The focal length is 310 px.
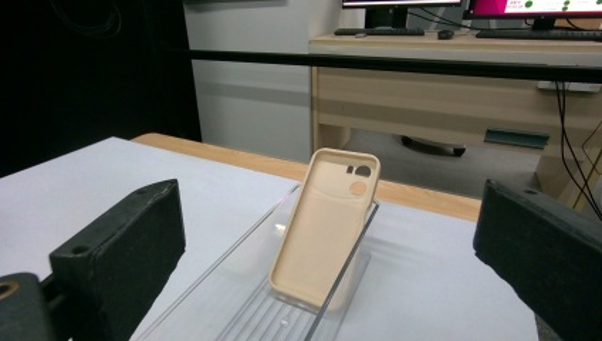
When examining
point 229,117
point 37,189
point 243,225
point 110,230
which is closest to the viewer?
point 110,230

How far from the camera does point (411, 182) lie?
67.14 inches

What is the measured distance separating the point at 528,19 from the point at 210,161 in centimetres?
151.3

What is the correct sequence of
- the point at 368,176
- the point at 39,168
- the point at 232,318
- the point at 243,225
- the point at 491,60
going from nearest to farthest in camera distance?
the point at 232,318 < the point at 368,176 < the point at 243,225 < the point at 39,168 < the point at 491,60

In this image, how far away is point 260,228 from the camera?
0.409 metres

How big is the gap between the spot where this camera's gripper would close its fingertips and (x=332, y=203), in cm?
23.0

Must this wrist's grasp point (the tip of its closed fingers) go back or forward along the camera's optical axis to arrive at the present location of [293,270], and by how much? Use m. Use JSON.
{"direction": "forward", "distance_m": 0.202}

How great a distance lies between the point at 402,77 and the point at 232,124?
40.99 inches

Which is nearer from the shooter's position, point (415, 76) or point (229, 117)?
point (415, 76)

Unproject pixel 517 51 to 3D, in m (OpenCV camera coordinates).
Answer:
(0.772, -0.420, 1.088)

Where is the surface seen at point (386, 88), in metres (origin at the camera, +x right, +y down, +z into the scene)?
(0.394, -0.369, 1.401)

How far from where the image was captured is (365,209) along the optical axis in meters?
0.318

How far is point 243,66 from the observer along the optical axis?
167.8cm

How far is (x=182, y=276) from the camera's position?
0.338m

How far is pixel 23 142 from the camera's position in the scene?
1.221 metres

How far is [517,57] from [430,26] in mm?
657

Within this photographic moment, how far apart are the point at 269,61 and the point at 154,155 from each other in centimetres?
76.6

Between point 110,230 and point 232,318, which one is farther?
point 232,318

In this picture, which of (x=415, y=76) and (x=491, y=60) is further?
(x=415, y=76)

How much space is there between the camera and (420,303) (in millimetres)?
297

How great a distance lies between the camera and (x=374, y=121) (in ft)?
4.941

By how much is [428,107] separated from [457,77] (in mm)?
167

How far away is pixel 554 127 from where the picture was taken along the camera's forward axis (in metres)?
1.171

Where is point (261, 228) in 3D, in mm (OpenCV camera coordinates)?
(-51, 77, 410)

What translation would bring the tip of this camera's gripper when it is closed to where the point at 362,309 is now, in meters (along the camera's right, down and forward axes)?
(0.051, 0.126, 0.181)

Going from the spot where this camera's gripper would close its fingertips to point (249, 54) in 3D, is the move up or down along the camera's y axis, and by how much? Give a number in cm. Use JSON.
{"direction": "up", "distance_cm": 48.9}

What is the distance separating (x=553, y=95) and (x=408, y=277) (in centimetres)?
120.8
